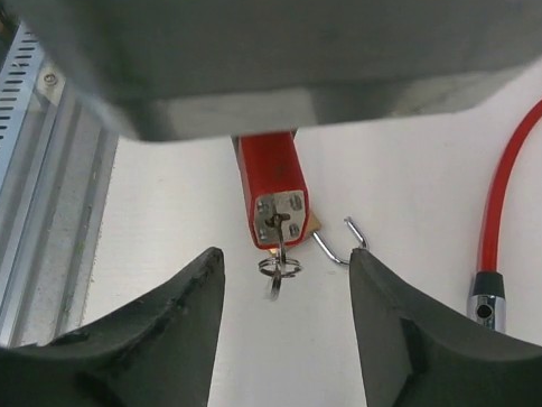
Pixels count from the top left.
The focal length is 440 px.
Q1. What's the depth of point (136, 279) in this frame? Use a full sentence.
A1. The estimated depth of point (136, 279) from the camera is 34.5 cm.

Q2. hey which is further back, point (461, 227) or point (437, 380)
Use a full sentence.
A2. From the camera's viewpoint, the farther of point (461, 227) and point (437, 380) is point (461, 227).

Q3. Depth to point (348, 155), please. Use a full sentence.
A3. Measured from the camera, point (348, 155) is 39.8 cm away.

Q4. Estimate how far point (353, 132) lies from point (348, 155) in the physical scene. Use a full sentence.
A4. The segment joining point (348, 155) and point (353, 132) has a length of 2.6 cm.

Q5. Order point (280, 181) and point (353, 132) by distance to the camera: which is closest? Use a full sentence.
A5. Of point (280, 181) and point (353, 132), the shallower in depth is point (280, 181).

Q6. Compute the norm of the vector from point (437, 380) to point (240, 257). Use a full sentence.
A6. As the crow flies, point (437, 380) to point (240, 257) is 29.7 cm.

